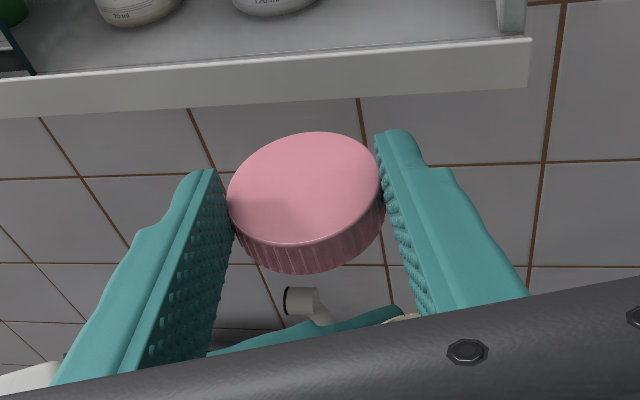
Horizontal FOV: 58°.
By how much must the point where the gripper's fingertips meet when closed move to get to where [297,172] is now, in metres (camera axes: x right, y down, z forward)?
(-0.002, -0.004, 0.005)

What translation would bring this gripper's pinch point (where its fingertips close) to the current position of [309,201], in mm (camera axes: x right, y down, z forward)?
(2, 5, -5)

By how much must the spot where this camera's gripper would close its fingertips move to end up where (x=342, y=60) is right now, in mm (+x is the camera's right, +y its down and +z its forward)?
(16, -59, 82)

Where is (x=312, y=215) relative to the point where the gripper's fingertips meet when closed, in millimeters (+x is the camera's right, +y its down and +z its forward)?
(3, 9, -9)

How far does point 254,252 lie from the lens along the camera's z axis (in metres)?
0.182

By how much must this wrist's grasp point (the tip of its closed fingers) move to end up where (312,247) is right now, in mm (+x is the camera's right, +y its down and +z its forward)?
(3, 19, -15)

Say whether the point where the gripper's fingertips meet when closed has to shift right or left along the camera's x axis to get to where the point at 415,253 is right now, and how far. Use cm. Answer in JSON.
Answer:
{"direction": "right", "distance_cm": 2.4}

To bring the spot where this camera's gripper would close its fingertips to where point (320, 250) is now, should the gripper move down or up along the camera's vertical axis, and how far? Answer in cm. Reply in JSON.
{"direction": "down", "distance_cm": 2.0}

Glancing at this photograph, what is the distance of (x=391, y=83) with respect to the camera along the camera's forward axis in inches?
10.76

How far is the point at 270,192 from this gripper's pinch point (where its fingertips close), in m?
0.010

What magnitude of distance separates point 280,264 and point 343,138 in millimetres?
49

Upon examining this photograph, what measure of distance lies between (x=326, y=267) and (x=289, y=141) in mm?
49

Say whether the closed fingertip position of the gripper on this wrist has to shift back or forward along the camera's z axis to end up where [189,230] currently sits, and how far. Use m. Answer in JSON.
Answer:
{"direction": "back", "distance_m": 0.043}

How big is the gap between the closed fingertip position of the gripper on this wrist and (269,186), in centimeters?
1.1

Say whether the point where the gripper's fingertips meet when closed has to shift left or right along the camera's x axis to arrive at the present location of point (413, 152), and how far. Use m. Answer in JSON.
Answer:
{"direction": "right", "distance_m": 0.031}

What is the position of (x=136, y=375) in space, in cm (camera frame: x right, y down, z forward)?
(-2.4, 2.3, 7.7)

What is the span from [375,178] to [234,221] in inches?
1.80

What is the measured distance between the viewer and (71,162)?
1.961 ft

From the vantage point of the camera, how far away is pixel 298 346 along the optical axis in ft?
0.246

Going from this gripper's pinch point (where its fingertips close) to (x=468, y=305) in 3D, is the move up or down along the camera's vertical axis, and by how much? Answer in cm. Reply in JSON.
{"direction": "down", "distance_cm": 2.1}
